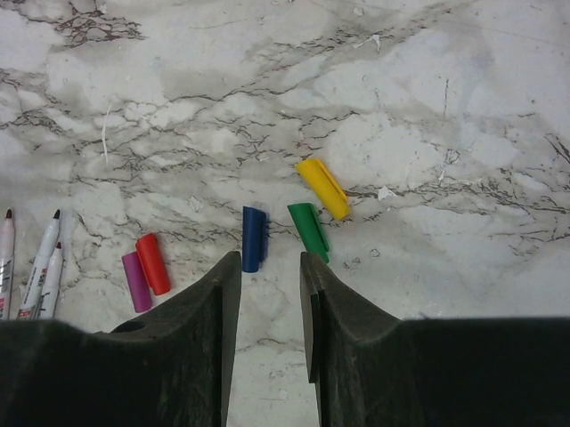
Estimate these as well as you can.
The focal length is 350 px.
If the green cap at (304, 213) tows the purple cap at (131, 262) behind it, which way is the pair heading in the image, right or left?
Answer: right
Which side of the green cap at (304, 213), right or left from the camera's view, can a gripper come in from sideways with no risk of bumping the red cap at (147, 245)?
Answer: right
After the wrist spins the camera half a turn around its viewing axis, where would the red cap at (147, 245) be relative to the blue cap at (254, 236): left or right?
Answer: right
Suppose a detector swapped the horizontal pixel positions of the purple cap at (131, 262) and the blue cap at (254, 236), with x growing rightward. Would the x-value it gives the purple cap at (131, 262) be too small or too large?
Answer: too large
